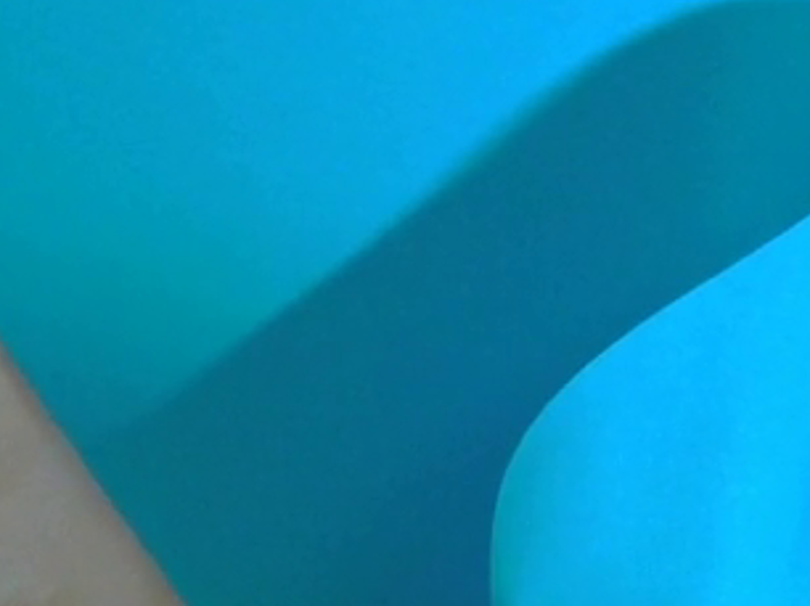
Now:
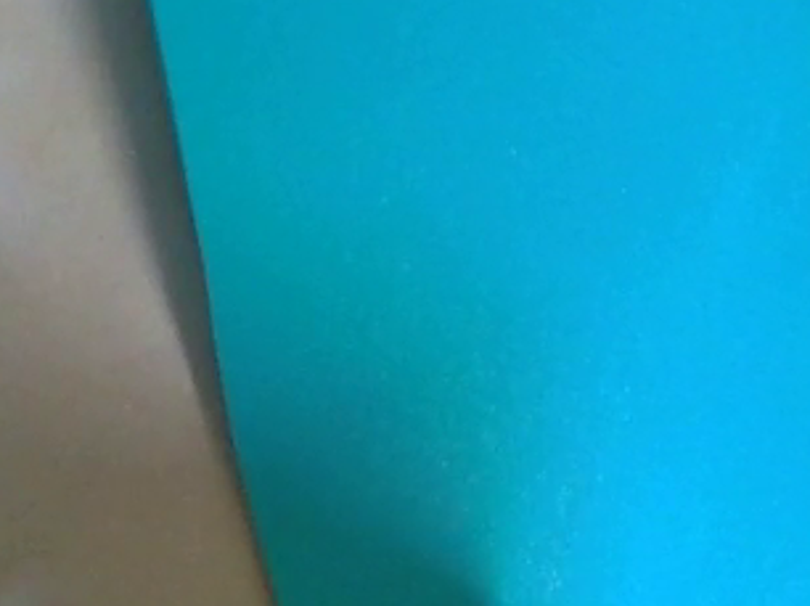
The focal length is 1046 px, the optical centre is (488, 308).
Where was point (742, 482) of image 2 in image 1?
out of view
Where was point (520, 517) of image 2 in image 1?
out of view
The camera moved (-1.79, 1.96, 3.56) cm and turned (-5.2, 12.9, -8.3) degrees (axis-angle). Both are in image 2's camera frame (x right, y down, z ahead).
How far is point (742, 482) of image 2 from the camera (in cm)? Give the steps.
Same point in image 1: out of view, so can't triangulate
Depth ≈ 11.1 cm
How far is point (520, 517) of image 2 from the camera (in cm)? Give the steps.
Same point in image 1: out of view, so can't triangulate
Depth ≈ 9.2 cm
